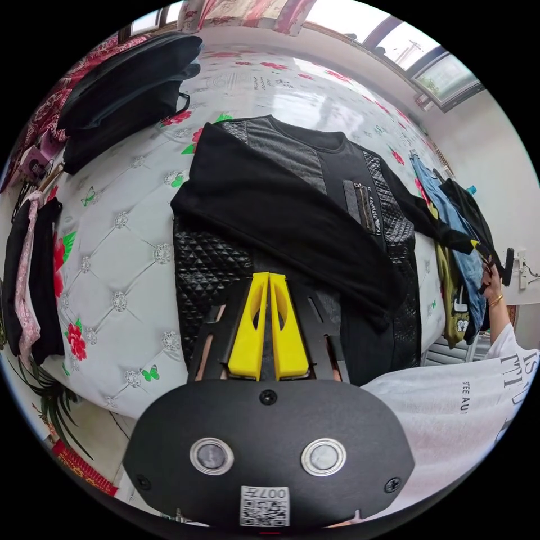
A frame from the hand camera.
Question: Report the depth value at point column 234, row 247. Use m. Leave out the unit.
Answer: 0.226

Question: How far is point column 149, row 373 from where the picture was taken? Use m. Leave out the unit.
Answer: 0.185

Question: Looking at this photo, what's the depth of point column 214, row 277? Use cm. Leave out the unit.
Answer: 21.8

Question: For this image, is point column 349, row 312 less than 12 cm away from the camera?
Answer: No.

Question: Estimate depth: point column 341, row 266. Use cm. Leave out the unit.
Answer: 25.3

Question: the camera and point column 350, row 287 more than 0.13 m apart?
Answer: Yes.

